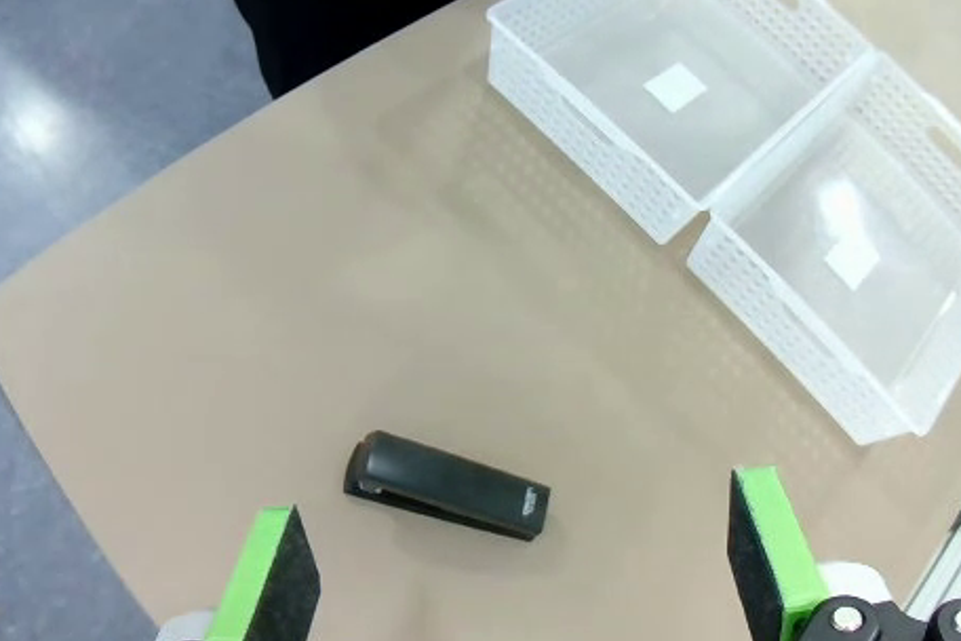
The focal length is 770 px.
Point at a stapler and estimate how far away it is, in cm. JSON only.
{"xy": [447, 488], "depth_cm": 41.3}
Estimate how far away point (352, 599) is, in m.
0.424
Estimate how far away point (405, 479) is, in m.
0.406
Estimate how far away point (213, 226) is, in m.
0.512
